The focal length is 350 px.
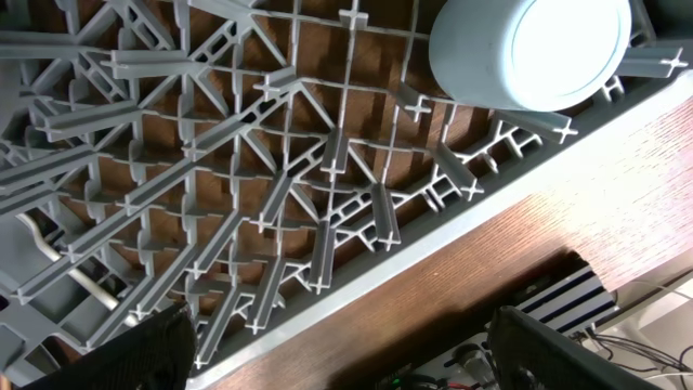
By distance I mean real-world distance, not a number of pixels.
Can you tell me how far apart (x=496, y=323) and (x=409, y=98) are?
0.426ft

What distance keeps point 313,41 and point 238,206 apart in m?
0.138

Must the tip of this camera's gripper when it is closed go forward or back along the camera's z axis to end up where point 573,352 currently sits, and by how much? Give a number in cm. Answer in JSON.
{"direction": "back", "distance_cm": 2.8}

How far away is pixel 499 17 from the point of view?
0.469 feet

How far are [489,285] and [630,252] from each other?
12.4 centimetres

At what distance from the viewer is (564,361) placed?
2.58 inches

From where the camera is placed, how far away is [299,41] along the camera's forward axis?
0.800ft

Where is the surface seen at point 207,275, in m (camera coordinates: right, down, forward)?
(-0.125, 0.075, 0.322)

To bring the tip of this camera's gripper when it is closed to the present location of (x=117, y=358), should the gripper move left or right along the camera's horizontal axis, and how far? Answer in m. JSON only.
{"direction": "left", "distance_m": 0.041}

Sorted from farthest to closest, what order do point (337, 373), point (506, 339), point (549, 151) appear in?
point (337, 373)
point (549, 151)
point (506, 339)

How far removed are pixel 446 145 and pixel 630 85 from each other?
0.128 metres

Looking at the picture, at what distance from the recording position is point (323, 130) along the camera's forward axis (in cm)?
26.4

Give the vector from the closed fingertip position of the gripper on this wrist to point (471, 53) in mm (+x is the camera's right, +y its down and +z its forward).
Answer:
(61, -102, 71)

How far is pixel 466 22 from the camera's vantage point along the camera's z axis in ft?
0.552

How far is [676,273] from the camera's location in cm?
120.5

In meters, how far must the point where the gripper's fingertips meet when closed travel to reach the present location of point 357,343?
0.285

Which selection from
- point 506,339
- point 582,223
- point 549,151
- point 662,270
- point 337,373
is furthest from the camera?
point 662,270

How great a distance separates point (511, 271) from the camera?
31.8 cm

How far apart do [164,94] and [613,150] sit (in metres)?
0.346

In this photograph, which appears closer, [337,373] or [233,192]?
[233,192]

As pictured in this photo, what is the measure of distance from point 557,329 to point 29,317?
43.7 cm

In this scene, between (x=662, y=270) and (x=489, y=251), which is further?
(x=662, y=270)

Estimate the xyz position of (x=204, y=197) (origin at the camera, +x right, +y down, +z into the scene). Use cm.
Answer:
(-11.6, 0.3, 29.3)

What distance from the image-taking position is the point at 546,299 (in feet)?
1.005

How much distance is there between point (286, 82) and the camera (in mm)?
193

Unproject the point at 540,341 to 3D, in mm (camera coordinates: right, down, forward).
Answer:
(41, 31, 73)

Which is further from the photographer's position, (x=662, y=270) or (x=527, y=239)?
(x=662, y=270)
